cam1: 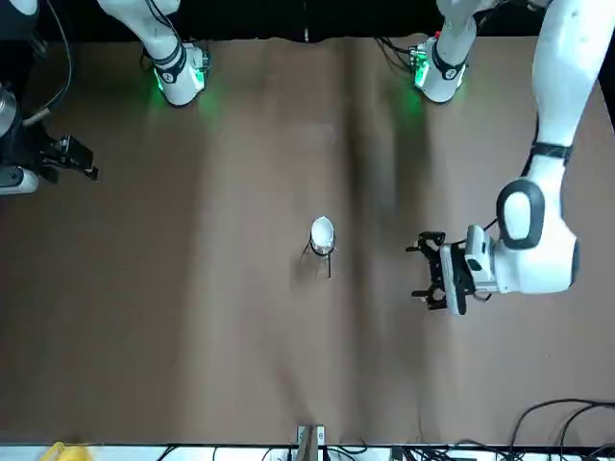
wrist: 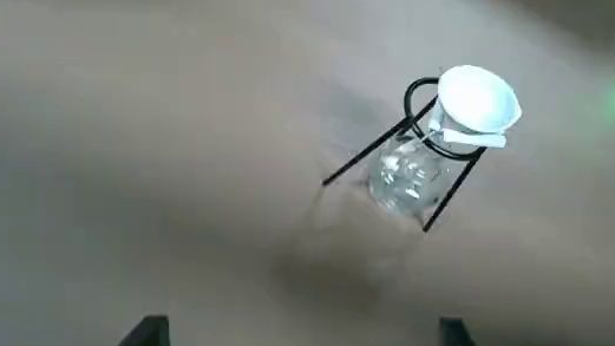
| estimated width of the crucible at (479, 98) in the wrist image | 66 mm |
